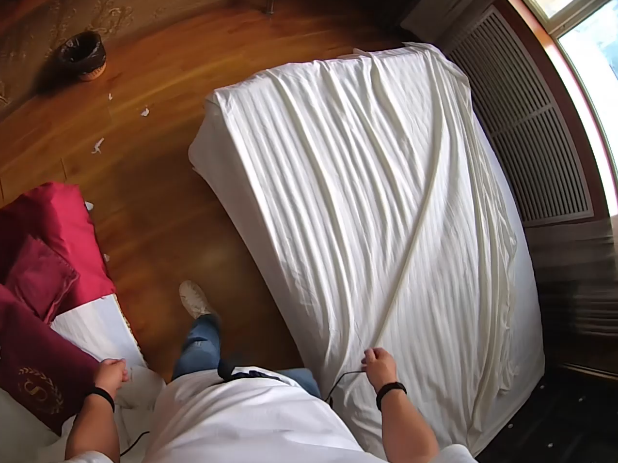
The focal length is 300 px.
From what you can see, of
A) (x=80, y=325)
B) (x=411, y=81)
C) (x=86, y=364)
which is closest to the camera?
(x=86, y=364)

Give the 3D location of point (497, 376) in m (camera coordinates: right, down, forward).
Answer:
(0.946, 0.641, 1.085)

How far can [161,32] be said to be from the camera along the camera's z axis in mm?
1330

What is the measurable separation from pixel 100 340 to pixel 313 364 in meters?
0.782

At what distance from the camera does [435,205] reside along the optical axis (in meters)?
1.088

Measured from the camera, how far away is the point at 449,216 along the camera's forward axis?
1110 millimetres

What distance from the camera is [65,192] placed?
87.2cm

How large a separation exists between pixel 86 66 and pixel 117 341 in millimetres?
1412

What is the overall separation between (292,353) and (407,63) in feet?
4.481

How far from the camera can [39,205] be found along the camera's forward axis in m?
0.740

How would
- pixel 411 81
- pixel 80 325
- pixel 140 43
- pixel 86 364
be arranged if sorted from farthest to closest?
pixel 140 43, pixel 411 81, pixel 80 325, pixel 86 364

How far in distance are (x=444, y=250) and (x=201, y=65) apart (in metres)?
1.473

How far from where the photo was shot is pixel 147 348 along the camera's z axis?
1197 mm

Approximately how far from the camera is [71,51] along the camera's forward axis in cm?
98.5

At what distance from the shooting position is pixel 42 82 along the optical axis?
1029mm

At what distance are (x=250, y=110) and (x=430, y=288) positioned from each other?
90.8cm

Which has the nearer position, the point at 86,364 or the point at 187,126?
the point at 86,364

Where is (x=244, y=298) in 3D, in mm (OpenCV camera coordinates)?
(-273, 287, 1235)

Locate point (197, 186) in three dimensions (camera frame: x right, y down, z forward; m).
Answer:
(-0.521, -0.222, 1.337)

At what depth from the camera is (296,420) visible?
0.313 metres

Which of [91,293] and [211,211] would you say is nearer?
[91,293]

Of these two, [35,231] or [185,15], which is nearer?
[35,231]

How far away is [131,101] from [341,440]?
1.661 meters
